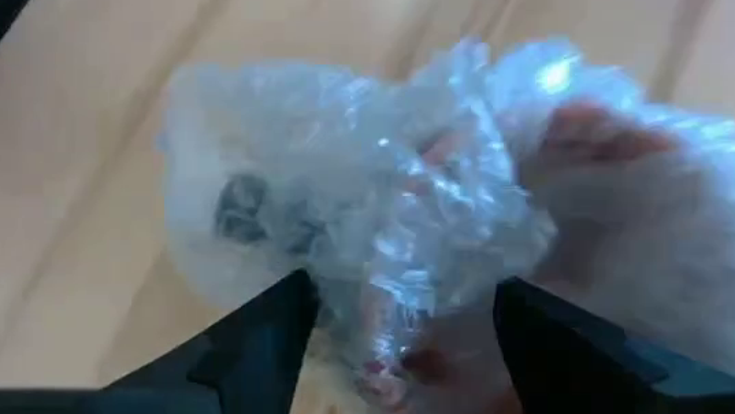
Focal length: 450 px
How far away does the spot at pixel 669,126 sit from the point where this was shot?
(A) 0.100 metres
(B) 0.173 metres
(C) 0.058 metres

A

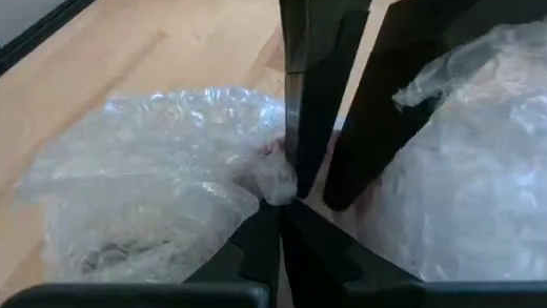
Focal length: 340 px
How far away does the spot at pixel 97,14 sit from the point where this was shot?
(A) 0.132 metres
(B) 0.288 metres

B

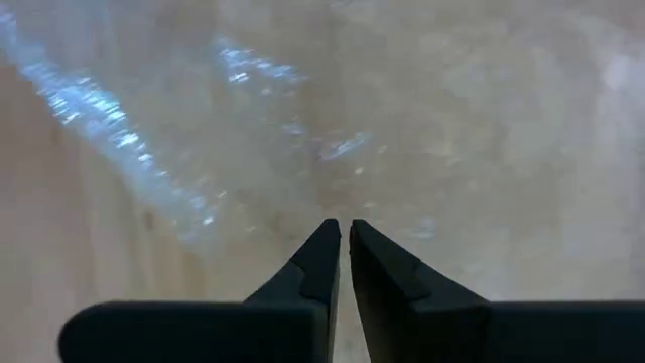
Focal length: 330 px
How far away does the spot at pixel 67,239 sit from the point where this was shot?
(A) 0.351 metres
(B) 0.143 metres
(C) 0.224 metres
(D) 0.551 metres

B

